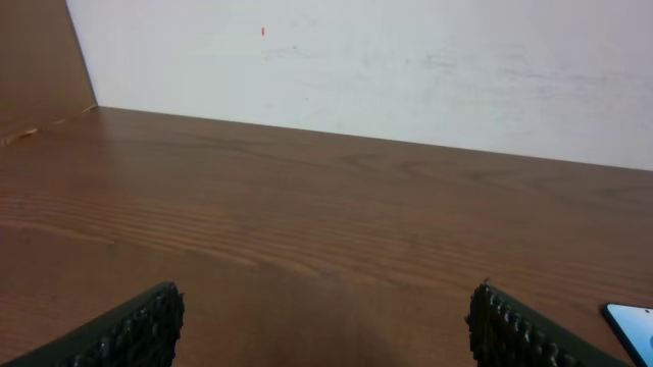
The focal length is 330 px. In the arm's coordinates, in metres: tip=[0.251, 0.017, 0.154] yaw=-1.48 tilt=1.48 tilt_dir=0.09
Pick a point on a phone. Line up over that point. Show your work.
Phone: pixel (629, 319)
Where the gripper would land: below the image
Error right in the image ≈ 0.279 m
Error up in the image ≈ 0.125 m
Image right, in the arm's axes = (cos(yaw), sin(yaw)) = (cos(-1.48), sin(-1.48)) = (0.091, -0.996)
Image up, in the arm's axes = (-sin(yaw), cos(yaw)) = (0.996, 0.091)
Move = error right × image right + error up × image up = 0.279 × (0.091, -0.996) + 0.125 × (0.996, 0.091) = (0.150, -0.267) m
Goal = tip + move = (0.251, 0.017) + (0.150, -0.267) = (0.401, -0.250) m
Distance to move = √(0.150² + (-0.267)²) = 0.306 m
Lined up before the move (within 0.02 m)? 0.306 ≥ 0.02, so no
